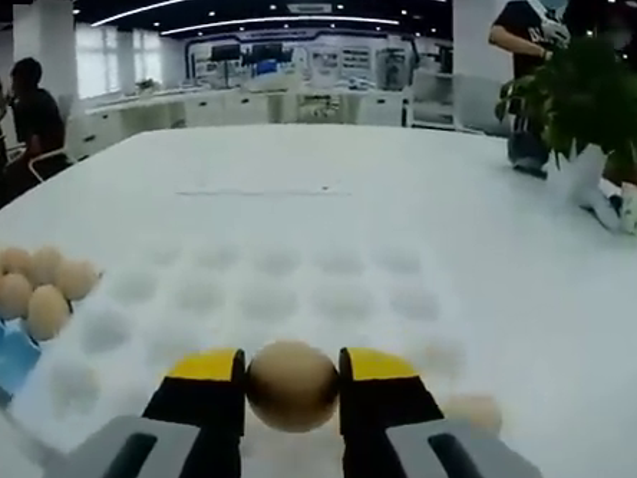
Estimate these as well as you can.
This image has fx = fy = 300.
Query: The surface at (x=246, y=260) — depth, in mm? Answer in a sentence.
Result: From the viewpoint of this photo, the surface at (x=246, y=260) is 260 millimetres away.
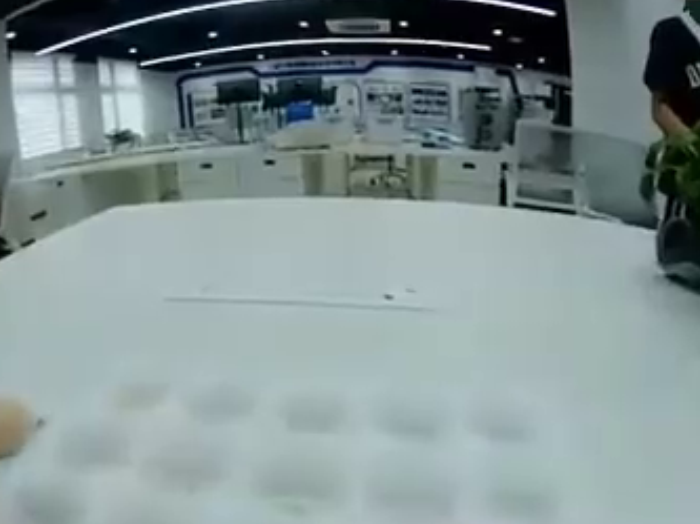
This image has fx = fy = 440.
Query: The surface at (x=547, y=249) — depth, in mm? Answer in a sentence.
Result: From the viewpoint of this photo, the surface at (x=547, y=249) is 678 millimetres away.
